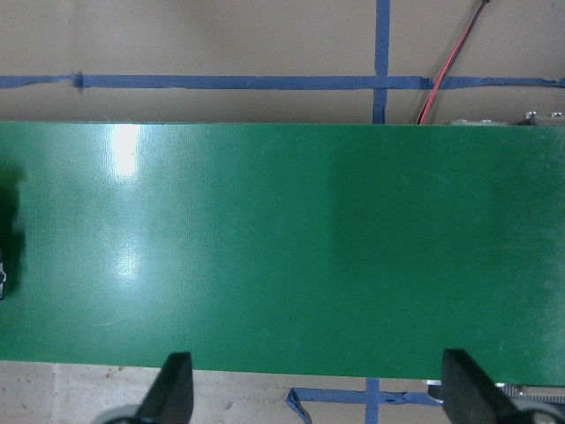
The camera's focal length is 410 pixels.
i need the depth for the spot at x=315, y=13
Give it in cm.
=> 31.3 centimeters.
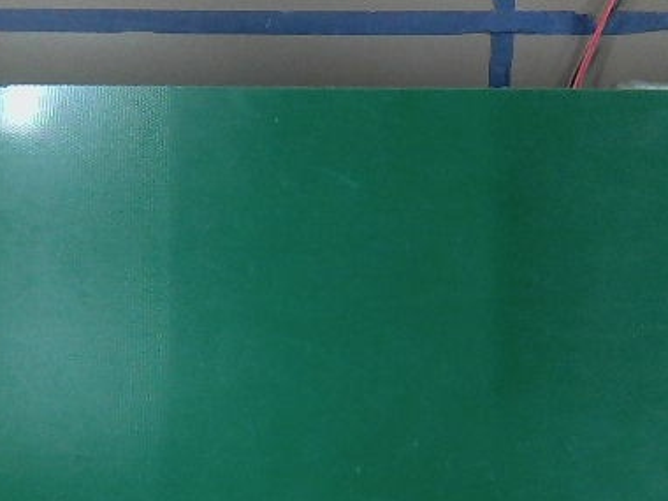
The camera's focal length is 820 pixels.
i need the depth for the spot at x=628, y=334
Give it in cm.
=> 27.5 centimeters.
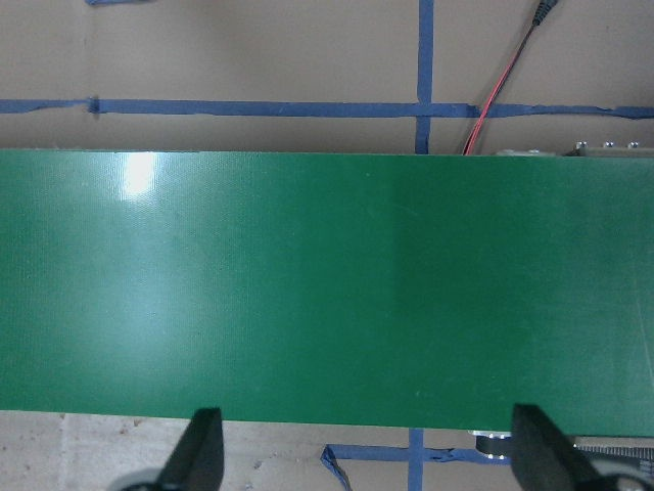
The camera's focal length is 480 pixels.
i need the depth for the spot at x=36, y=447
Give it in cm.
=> 34.3 centimeters.
